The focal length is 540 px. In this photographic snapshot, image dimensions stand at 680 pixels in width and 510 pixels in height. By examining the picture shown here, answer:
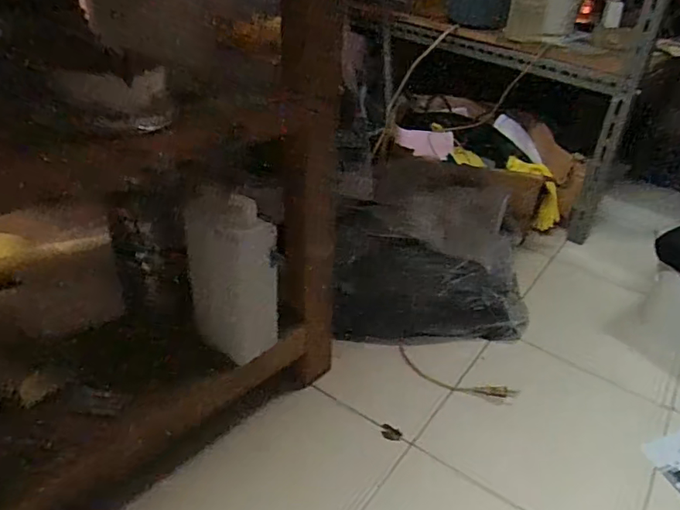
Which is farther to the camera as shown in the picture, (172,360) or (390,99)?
(390,99)

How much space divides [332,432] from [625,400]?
1.470 feet

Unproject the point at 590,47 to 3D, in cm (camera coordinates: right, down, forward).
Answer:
(49.2, -40.8, 100.4)

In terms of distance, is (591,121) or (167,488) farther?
(591,121)

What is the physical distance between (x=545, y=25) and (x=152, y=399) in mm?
992

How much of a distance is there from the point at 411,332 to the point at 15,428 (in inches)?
21.66

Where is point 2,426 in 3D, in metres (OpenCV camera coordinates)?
(-0.330, 0.169, 0.588)

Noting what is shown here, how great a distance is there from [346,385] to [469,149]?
0.701m

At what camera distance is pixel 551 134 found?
1.124m

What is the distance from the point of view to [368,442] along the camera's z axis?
0.743m

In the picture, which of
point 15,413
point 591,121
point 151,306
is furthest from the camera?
point 591,121

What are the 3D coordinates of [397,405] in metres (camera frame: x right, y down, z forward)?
(0.087, 0.225, 0.809)

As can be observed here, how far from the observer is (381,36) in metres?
1.227

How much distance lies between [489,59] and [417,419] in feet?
2.647

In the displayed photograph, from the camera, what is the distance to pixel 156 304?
0.666 meters

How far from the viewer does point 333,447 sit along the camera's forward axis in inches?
28.87

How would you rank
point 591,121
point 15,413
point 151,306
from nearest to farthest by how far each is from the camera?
point 15,413 < point 151,306 < point 591,121

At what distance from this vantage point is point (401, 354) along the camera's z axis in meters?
0.900

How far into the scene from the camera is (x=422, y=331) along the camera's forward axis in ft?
3.008

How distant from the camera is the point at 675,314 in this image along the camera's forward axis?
84.9cm

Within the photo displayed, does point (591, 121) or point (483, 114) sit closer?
point (591, 121)

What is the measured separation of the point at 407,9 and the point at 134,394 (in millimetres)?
956

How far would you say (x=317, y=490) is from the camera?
68.0 cm
